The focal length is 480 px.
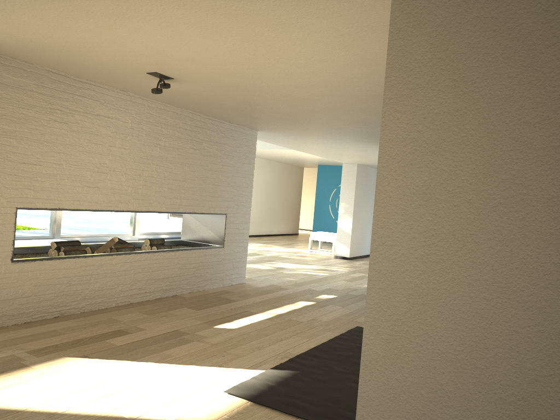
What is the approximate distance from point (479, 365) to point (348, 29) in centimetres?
163

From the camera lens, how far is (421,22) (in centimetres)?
156

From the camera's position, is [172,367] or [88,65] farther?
[88,65]

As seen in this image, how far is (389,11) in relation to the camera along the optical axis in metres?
2.10

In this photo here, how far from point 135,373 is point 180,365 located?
0.98 feet

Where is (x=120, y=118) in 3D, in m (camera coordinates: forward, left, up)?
(4.33, 1.42, 0.76)

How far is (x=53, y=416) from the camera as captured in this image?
2.27 metres

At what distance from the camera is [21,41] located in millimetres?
3041

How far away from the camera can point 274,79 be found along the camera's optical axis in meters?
3.45

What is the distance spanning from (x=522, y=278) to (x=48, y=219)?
8298mm

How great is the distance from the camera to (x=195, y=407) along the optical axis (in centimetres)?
249

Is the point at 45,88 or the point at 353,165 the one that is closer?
the point at 45,88

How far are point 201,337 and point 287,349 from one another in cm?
67

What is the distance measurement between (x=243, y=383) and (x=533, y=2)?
2371 millimetres

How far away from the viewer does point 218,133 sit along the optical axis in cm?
553

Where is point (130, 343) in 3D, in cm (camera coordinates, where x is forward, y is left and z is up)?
(343, 105, -99)

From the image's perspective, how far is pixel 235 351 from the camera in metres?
3.45

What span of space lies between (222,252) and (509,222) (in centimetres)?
459

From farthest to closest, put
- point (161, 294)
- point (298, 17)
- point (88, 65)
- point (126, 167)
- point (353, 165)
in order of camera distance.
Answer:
point (353, 165), point (161, 294), point (126, 167), point (88, 65), point (298, 17)

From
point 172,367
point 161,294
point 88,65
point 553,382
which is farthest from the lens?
point 161,294

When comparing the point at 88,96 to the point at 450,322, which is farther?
the point at 88,96

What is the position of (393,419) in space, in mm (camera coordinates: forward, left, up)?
(1561, -365, -695)

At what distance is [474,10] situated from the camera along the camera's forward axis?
4.85 feet
